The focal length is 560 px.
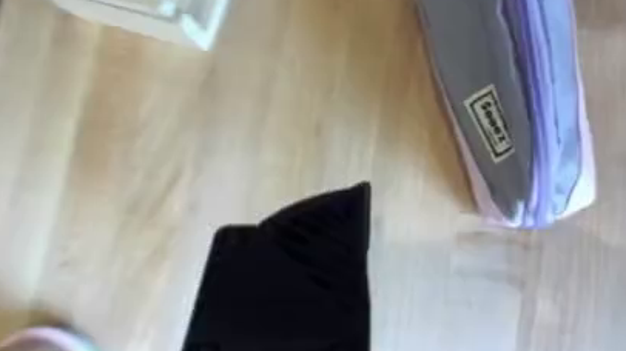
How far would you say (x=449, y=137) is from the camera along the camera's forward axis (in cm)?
36.0

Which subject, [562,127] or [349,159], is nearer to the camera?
[562,127]

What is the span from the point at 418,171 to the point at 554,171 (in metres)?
0.10

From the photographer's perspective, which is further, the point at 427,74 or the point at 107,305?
the point at 107,305

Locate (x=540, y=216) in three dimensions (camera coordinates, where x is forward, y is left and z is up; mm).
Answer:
(293, -123, -22)

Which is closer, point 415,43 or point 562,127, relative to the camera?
point 562,127

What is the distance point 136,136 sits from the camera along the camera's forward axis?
411 mm

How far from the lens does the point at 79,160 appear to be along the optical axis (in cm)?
41.8

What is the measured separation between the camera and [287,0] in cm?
40.2

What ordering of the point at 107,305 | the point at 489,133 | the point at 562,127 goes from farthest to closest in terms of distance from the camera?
the point at 107,305, the point at 489,133, the point at 562,127

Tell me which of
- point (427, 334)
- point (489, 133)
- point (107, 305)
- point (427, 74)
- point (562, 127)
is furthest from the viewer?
point (107, 305)

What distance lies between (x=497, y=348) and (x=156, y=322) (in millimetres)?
222

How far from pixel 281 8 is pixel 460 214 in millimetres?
191

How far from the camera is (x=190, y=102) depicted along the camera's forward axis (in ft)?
1.33

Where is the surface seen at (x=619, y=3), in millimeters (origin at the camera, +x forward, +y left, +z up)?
(351, -201, 114)

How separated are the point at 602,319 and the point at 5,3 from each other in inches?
18.71

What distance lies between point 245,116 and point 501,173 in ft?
0.59

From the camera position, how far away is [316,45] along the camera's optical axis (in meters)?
0.39

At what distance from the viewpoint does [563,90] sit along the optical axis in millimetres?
270

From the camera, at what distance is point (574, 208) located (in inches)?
12.11

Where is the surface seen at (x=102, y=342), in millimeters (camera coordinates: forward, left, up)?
(395, 140, -112)

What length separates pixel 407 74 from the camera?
14.71 inches

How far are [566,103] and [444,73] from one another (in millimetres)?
79
